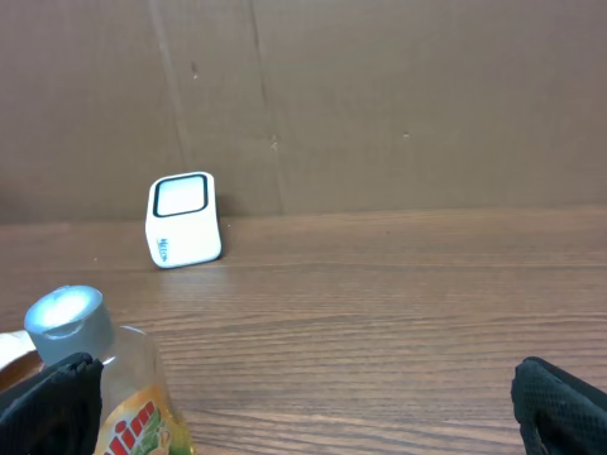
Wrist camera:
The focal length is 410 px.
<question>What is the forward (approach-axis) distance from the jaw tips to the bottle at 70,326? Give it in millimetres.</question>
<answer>66 mm</answer>
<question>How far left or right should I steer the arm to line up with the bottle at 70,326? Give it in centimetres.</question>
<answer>10.5 cm to the left</answer>
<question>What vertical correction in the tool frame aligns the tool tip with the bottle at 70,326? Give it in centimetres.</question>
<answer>3.9 cm down</answer>
